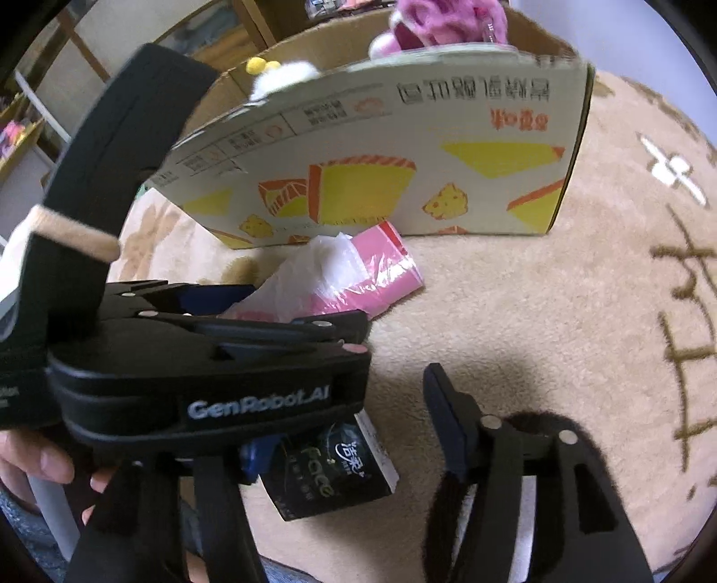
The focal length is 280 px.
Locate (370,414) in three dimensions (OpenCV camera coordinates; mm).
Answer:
(6, 58, 131)

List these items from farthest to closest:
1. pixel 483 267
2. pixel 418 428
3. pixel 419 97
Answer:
pixel 483 267 → pixel 418 428 → pixel 419 97

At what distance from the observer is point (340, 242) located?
0.508 feet

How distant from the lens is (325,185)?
132 mm

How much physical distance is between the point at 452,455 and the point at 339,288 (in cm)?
9.5

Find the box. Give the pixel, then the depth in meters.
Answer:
[403, 157], 0.107 meters

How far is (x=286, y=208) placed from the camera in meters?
0.15

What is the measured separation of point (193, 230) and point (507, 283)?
289 millimetres

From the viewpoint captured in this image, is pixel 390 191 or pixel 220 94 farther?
pixel 220 94

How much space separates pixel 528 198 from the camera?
0.367 feet

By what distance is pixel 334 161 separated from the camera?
0.12 m

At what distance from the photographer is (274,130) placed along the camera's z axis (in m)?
0.10

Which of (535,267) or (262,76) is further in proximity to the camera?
(262,76)

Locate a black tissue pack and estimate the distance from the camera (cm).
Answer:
(331, 467), 10.5 cm

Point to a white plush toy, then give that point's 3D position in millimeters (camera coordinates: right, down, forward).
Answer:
(282,74), at (-58, -172, 156)

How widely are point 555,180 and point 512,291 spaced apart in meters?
0.06

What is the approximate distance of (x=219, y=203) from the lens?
15.3cm

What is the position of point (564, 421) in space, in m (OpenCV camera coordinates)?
(0.101, 0.060, 0.096)

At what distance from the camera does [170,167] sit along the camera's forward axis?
11.9 cm

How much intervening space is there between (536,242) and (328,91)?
0.14m
